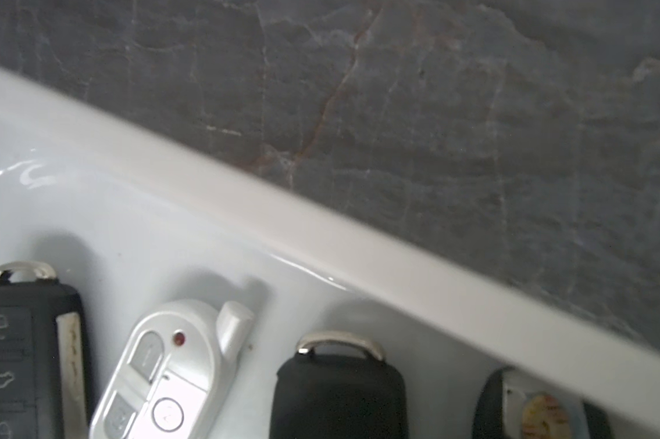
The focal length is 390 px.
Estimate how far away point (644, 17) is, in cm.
9.2
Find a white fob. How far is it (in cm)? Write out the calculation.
Location: (178, 364)
Opposite edges: (114, 370), (215, 416)
Apparent size = √((215 - 114)² + (416 - 370)²) = 111 px
Actual size ≈ 3.1 cm
Depth = focal length · actual size / apparent size = 390 · 3.1 / 111 = 10.9 cm
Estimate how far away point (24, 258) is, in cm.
12.7
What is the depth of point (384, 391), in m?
0.091
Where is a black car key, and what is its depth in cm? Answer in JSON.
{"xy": [27, 359], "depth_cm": 11.0}
